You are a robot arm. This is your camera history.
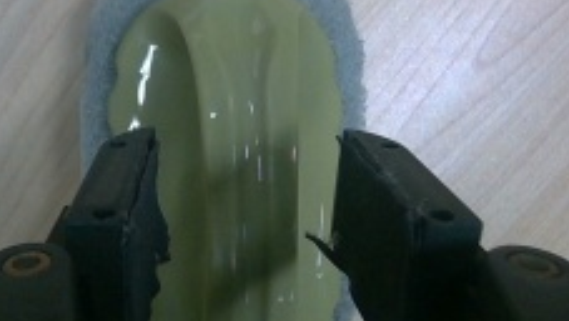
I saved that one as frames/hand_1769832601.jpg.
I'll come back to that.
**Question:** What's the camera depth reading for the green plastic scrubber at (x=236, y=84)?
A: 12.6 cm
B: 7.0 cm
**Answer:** A

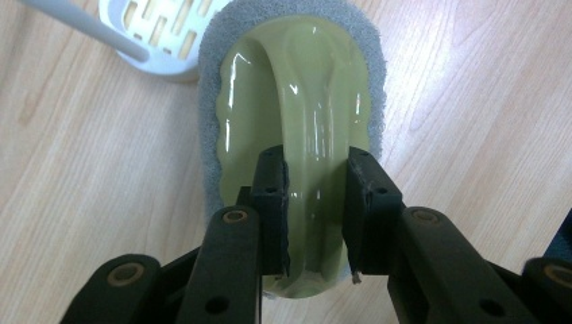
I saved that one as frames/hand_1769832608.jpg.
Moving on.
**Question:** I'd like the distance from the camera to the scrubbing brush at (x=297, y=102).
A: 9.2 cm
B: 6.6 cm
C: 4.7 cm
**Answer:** A

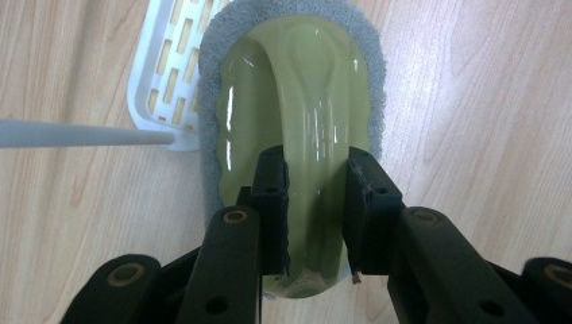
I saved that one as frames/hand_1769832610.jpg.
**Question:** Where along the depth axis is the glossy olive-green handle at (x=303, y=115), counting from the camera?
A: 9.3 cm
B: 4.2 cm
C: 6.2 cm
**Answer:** A

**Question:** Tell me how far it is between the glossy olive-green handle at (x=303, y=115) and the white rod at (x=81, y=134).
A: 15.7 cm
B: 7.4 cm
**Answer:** B

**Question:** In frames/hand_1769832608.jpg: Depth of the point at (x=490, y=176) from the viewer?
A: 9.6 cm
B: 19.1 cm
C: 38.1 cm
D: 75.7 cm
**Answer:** B

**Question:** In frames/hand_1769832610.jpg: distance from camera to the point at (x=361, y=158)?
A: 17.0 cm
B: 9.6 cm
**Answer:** B

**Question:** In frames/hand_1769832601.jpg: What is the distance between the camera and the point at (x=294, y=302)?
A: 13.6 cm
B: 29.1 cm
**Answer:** A

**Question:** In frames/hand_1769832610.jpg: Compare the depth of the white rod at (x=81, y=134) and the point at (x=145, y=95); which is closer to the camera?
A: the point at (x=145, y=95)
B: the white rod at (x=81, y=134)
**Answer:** B

